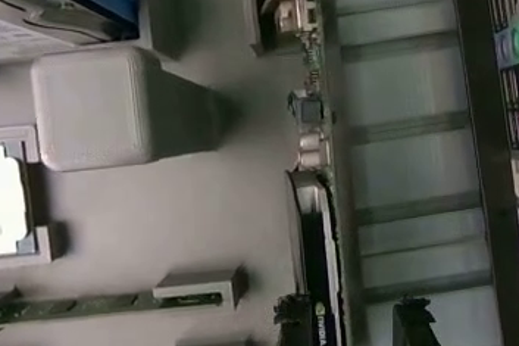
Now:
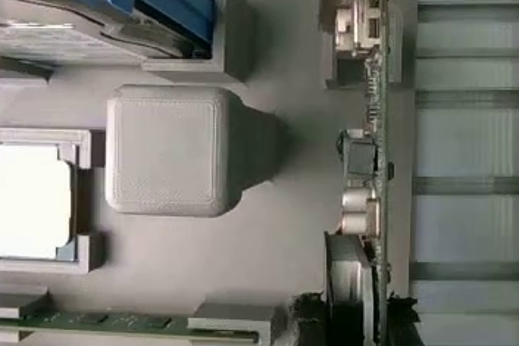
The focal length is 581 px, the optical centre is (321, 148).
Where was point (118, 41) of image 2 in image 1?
[43, 28]
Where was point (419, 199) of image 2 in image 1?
[359, 149]
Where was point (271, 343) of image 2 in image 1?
[235, 304]
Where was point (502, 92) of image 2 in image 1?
[415, 37]
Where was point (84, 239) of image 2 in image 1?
[43, 230]
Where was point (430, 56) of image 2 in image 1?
[348, 13]
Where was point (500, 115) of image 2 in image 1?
[417, 59]
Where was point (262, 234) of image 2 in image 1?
[213, 201]
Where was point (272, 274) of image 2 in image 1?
[228, 237]
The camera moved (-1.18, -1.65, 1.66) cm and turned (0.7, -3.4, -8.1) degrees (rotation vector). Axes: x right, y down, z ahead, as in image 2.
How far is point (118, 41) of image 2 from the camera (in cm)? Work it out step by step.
Same point in image 1: (43, 28)
Lens distortion: small
With the camera's turn undone = (43, 28) rotated by (-0.7, 3.4, 8.1) degrees = (103, 4)
Shift in y = 4 - 41 = -37 px
Pixels from centre = 4 - 148 = -144 px
Depth = (focal length * move down - pixels from centre * move ahead) / shift = (581 * (-1.65) - (-144) * 1.66) / (-37) = (-958.65 - (-239.04)) / (-37) = -719.61 / (-37) = 19.4 cm
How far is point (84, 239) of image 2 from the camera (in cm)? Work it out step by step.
Same point in image 1: (43, 230)
Lens distortion: small
With the camera's turn undone = (43, 230) rotated by (-0.7, 3.4, 8.1) degrees = (75, 198)
Shift in y = 198 - 239 = -41 px
Pixels from centre = 198 - 148 = 50 px
Depth = (focal length * move down - pixels from centre * move ahead) / shift = (581 * (-1.65) - 50 * 1.66) / (-41) = (-958.65 - 83) / (-41) = -1041.65 / (-41) = 25.4 cm
